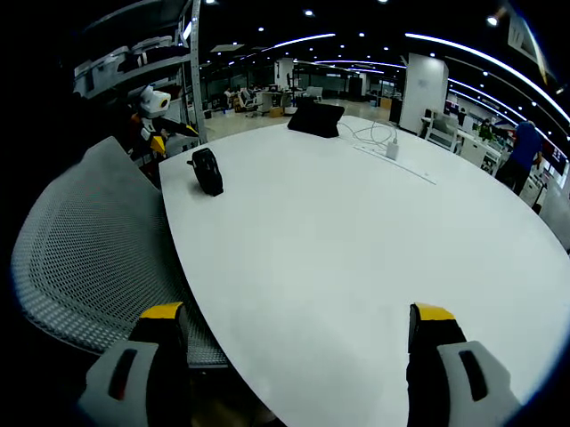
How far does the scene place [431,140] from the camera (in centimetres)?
214.3

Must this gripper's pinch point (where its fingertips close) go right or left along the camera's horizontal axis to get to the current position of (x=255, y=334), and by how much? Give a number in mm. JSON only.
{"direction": "left", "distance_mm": 44}

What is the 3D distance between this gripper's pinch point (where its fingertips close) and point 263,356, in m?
0.089

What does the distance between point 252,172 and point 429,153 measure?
0.740 m

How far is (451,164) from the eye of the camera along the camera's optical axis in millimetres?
570

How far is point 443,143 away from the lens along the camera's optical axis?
2.006m

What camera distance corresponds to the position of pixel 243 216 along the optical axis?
0.319m

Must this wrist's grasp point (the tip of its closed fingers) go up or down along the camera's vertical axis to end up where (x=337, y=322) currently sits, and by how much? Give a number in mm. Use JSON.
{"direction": "down", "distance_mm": 52}

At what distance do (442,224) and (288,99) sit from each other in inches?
196.23

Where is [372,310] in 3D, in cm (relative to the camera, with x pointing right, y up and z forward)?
(9.3, -10.7, 18.8)

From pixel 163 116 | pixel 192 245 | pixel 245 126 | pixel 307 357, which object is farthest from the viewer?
pixel 245 126

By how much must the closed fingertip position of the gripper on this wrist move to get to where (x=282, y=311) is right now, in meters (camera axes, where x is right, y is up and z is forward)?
(-0.015, -0.042, 0.068)

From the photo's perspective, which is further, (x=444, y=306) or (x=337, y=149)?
(x=337, y=149)

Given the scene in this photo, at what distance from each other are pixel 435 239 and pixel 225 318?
1.144 ft

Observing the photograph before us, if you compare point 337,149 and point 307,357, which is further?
point 337,149

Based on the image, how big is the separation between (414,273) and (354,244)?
4.01 inches

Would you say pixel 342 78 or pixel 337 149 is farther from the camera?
pixel 342 78

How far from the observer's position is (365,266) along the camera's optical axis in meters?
0.237

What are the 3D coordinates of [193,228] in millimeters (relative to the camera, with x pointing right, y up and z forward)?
(-172, -16, 298)

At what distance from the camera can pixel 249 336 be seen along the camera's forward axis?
0.169 metres

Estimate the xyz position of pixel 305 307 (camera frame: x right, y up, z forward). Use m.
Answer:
(0.015, -0.100, 0.197)

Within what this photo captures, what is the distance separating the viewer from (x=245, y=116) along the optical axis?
435.1cm

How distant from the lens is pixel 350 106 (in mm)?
4699

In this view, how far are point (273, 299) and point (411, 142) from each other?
90.3 cm

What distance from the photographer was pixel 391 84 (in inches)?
172.17

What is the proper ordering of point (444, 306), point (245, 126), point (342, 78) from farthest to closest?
point (342, 78)
point (245, 126)
point (444, 306)

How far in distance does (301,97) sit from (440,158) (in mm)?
4792
